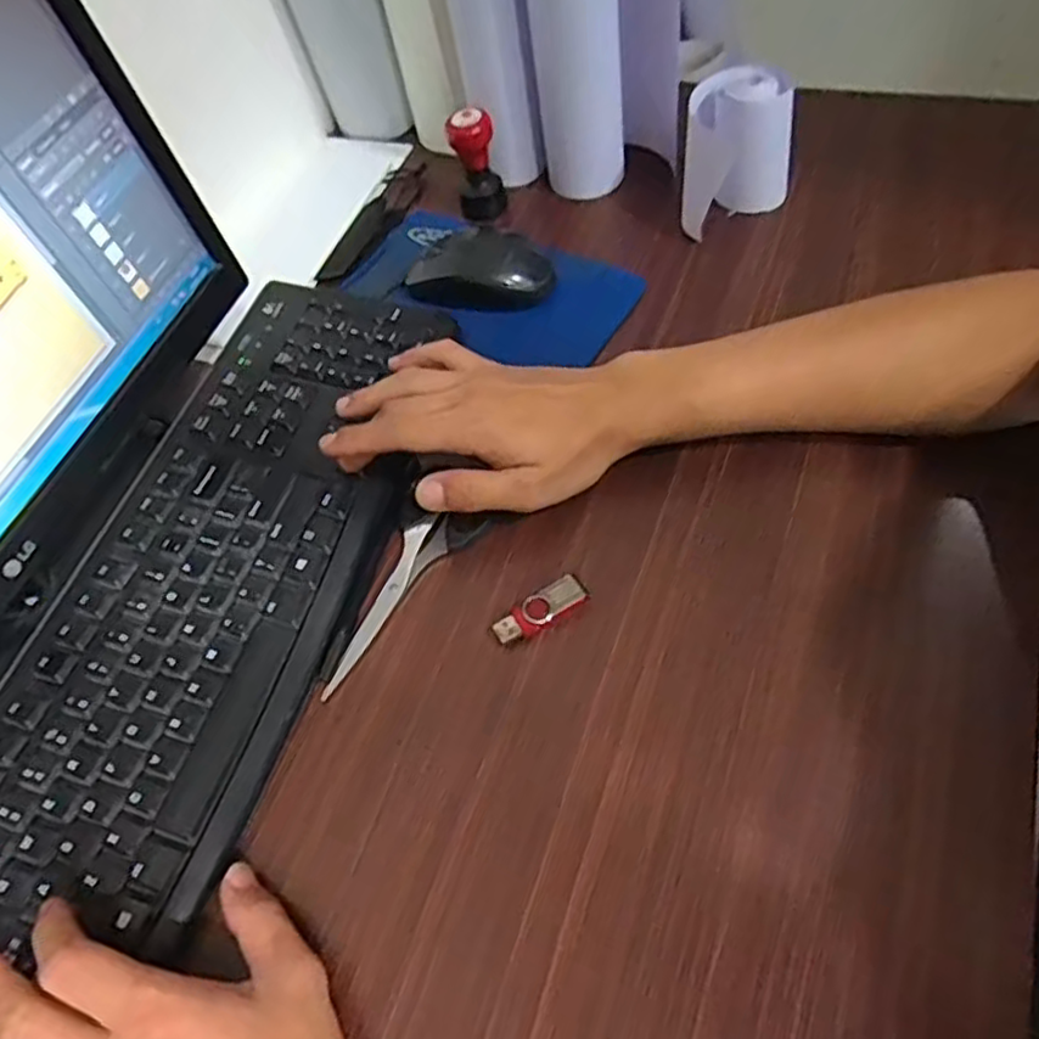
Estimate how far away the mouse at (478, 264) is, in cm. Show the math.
Endpoints: (405, 277), (555, 282)
True span ≈ 10.9 cm
Apparent span = √((555 − 405)² + (282 − 277)²) = 150 px
Focal length ≈ 780 px
Distance = focal length × true span / apparent span = 780 × 10.9 / 150 = 56.7 cm
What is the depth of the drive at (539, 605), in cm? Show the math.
Endpoints: (496, 639), (583, 585)
True span ≈ 5.5 cm
Apparent span = √((583 − 496)² + (639 − 585)²) = 102 px
Distance = focal length × true span / apparent span = 780 × 5.5 / 102 = 42.1 cm
